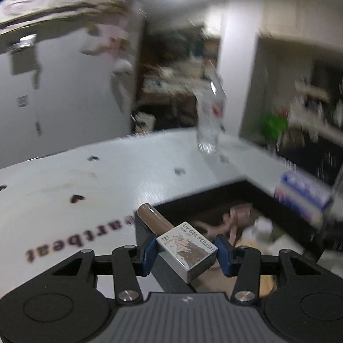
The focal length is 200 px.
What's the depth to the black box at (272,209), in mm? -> 265mm
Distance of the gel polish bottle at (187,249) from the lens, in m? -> 0.123m
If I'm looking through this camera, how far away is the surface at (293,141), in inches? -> 55.5in
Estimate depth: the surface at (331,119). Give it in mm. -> 1111mm
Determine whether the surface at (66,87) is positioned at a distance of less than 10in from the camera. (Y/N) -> N
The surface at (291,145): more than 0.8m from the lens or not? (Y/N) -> Y
